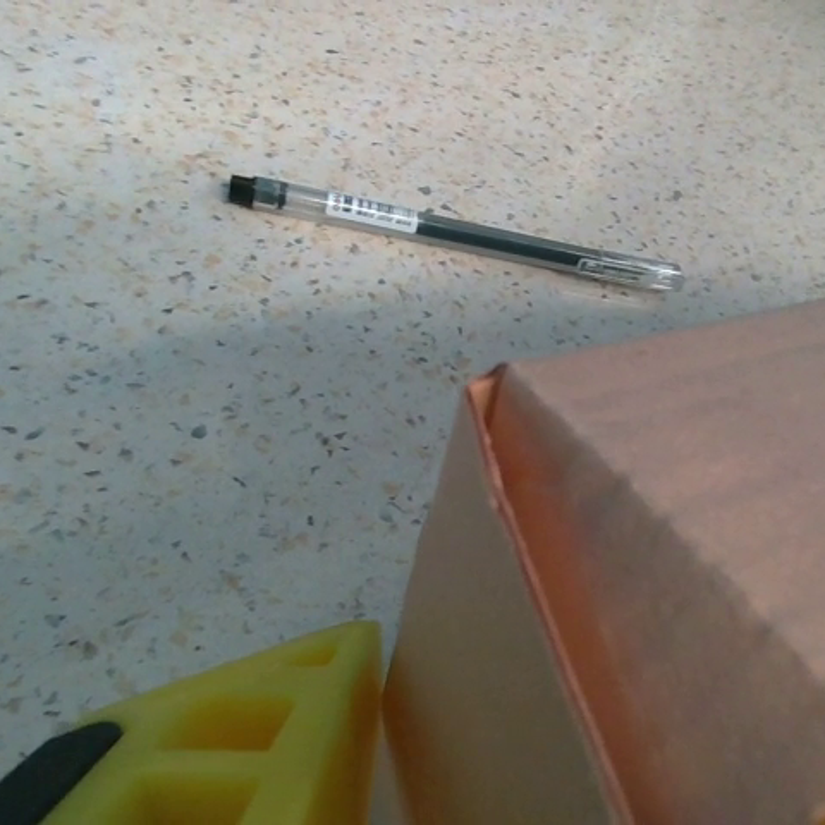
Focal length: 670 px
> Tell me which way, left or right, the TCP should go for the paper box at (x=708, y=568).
Right.
